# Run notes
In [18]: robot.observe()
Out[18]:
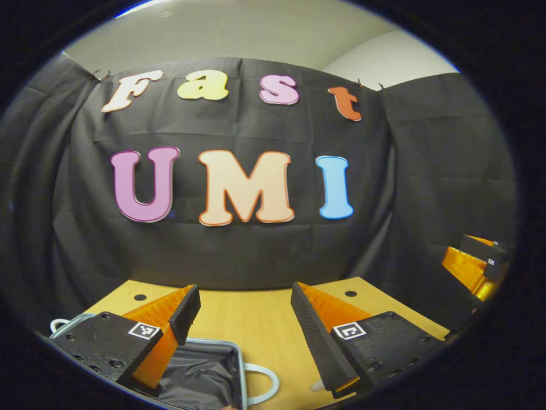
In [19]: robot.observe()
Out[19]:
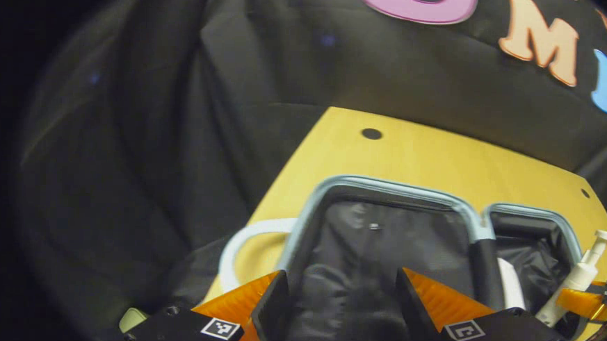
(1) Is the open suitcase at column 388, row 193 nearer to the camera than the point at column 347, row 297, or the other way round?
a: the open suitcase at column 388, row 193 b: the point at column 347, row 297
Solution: b: the point at column 347, row 297
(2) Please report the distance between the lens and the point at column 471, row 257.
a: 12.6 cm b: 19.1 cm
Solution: b: 19.1 cm
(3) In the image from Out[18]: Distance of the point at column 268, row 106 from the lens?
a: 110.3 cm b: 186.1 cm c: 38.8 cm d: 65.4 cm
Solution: d: 65.4 cm
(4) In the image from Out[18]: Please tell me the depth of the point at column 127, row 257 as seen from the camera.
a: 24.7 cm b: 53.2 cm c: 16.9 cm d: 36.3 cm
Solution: b: 53.2 cm
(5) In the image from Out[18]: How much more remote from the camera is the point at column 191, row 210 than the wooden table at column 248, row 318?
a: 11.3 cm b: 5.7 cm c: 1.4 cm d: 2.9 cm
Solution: a: 11.3 cm
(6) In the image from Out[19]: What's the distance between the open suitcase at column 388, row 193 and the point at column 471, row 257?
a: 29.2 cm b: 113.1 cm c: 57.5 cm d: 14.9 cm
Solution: d: 14.9 cm
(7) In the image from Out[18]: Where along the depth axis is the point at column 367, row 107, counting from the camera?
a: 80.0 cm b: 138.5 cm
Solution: a: 80.0 cm
